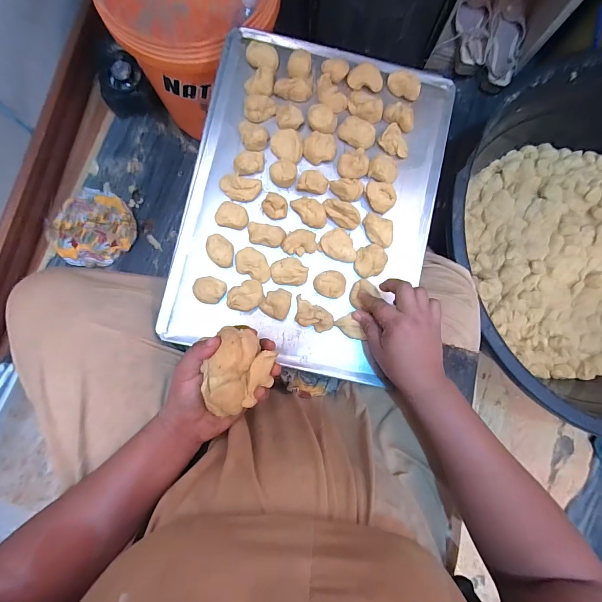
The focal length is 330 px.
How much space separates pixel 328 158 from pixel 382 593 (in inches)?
17.76

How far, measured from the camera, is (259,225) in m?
0.436

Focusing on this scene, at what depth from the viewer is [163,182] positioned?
0.812 meters

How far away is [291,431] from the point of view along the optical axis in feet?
1.276

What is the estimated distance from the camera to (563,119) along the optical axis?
72.8cm

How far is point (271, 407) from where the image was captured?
454 millimetres

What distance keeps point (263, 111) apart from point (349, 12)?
50.1cm

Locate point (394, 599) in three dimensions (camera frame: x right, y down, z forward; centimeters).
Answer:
(6.0, 19.2, 21.1)

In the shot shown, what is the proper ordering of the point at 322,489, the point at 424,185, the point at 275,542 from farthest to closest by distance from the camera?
the point at 424,185
the point at 322,489
the point at 275,542

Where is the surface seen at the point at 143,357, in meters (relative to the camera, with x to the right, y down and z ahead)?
(-0.195, 0.070, 0.408)

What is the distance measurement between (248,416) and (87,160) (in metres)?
0.755

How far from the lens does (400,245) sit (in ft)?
1.498

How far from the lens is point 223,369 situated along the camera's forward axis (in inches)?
12.80

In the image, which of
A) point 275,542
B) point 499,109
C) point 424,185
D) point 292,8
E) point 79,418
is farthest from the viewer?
point 292,8

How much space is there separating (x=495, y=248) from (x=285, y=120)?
2.033 feet

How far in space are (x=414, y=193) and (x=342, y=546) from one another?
0.420 metres

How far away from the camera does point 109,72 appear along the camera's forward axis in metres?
0.732

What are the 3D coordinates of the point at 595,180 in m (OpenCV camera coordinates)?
(0.698, -0.285, 0.780)

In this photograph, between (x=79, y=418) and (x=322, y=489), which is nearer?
(x=322, y=489)

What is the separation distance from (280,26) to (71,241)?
2.265ft

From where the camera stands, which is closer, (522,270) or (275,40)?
(275,40)

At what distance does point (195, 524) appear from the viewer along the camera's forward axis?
24.8cm

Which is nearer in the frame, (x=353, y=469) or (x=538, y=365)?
(x=353, y=469)
